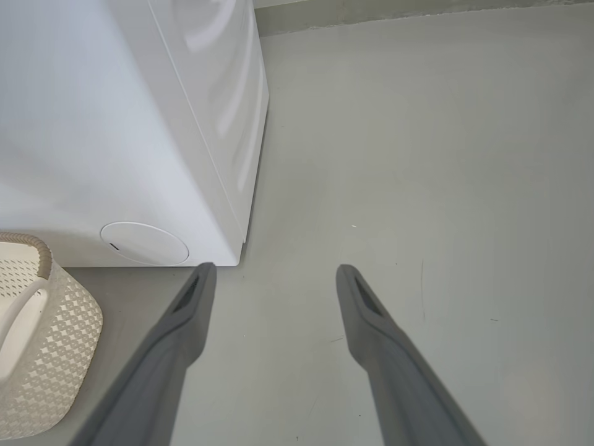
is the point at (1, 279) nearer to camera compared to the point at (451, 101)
yes
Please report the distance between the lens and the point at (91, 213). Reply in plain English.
Depth: 30.9 cm.
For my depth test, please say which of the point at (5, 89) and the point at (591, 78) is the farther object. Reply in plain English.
The point at (591, 78), it's more distant.
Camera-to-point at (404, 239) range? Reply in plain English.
41.9 cm from the camera.
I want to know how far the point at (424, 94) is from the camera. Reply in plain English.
About 60.3 cm.
